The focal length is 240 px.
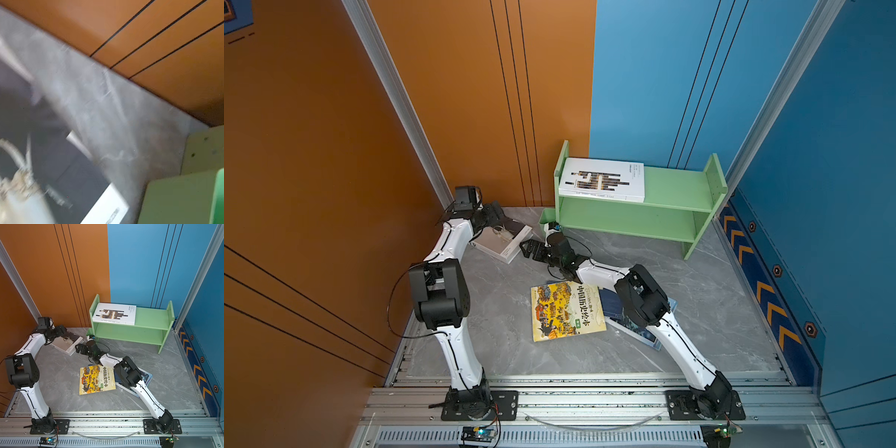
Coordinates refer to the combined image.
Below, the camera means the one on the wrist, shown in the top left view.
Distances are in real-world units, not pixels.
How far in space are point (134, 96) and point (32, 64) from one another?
0.160 meters

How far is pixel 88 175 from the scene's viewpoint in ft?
0.800

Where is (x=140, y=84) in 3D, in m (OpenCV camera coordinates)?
(0.040, -0.040, 0.407)

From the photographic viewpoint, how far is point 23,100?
0.720 feet

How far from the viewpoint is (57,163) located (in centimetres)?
22.5

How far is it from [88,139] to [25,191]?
0.119 meters

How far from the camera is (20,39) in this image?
280 mm

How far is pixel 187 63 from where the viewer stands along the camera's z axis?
0.353m

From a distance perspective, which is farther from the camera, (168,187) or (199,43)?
(199,43)

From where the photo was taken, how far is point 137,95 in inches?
14.81

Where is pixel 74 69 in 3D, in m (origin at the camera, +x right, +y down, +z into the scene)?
(-0.051, -0.053, 0.318)

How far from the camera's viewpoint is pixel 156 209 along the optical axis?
0.973 ft

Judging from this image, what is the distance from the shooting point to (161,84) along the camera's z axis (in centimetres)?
40.0

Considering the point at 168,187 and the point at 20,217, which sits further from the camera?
the point at 168,187

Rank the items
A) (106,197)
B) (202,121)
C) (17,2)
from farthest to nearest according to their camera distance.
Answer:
(202,121) → (17,2) → (106,197)

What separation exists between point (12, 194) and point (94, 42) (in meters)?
0.221

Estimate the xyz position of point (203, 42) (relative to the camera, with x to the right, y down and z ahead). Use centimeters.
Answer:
(10.1, -7.6, 31.9)

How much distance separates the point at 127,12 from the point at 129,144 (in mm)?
157

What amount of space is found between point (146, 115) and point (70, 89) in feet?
0.416

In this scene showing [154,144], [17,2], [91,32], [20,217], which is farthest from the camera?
[154,144]

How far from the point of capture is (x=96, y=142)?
12.22 inches

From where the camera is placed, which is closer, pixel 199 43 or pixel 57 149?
pixel 57 149

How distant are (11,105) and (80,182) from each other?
0.097m
